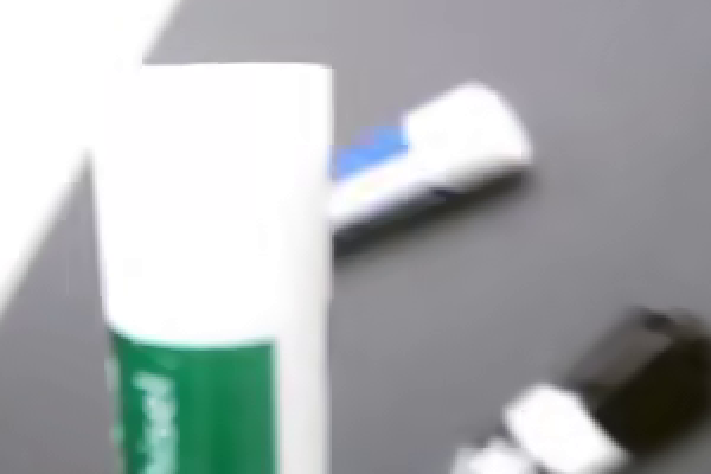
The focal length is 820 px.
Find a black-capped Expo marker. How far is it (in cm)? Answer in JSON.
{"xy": [565, 446], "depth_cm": 15.0}
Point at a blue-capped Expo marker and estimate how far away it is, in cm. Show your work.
Position in the image: (427, 152)
Opposite edges: (402, 120), (438, 205)
Size in pixels = √((438 − 402)² + (205 − 120)²) = 92 px
Actual size ≈ 2.1 cm
Distance from the camera = focal length × actual size / size in pixels = 820 × 2.1 / 92 = 18.7 cm
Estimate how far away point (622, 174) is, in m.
0.161
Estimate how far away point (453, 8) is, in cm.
18.6
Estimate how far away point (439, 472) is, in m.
0.168
